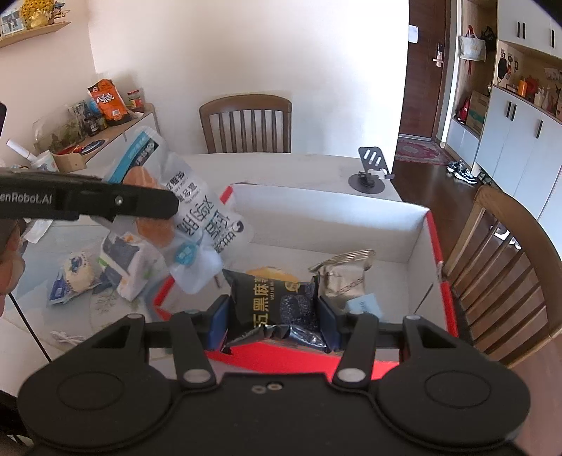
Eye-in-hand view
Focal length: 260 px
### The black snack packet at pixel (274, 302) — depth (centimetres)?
The black snack packet at pixel (274, 302) sits about 13 centimetres away.

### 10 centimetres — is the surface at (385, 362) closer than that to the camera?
No.

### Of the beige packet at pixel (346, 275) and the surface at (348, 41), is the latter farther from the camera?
Yes.

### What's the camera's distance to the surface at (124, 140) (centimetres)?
Somewhere near 98 centimetres.

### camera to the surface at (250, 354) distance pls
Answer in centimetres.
The camera is 22 centimetres from the surface at (250, 354).

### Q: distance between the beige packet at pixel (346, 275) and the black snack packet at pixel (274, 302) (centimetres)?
Just about 20 centimetres.

